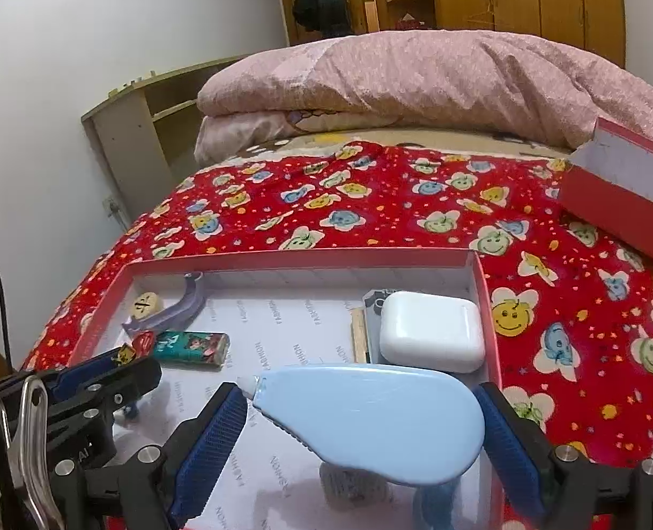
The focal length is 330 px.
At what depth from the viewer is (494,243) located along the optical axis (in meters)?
0.233

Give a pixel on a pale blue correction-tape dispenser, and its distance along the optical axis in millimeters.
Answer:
[375,417], 91 millimeters

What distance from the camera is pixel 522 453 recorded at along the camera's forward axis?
63 millimetres

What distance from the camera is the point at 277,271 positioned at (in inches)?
8.85

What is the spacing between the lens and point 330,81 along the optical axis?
0.591m

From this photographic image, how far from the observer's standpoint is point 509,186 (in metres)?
0.324

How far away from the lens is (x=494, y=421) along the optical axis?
0.081 metres

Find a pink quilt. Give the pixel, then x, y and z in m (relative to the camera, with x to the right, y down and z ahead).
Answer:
[440,77], at (0.205, -0.363, 0.529)

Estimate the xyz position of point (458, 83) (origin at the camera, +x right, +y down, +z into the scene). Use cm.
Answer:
(23.4, -34.6, 51.5)

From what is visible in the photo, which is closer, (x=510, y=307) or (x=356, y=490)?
(x=356, y=490)

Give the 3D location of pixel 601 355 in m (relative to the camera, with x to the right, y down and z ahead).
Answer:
(0.166, 0.051, 0.143)

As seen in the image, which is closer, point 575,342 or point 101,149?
point 575,342

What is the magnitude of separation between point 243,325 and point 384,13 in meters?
3.249

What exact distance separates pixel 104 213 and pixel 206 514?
1526 millimetres

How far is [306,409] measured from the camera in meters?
0.097

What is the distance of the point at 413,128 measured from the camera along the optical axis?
583 mm

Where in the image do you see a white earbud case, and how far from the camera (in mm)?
(432, 331), 152 mm

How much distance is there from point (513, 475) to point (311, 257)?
17.1 cm

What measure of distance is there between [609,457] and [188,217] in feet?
1.546

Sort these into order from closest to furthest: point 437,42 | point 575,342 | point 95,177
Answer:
point 575,342 < point 437,42 < point 95,177
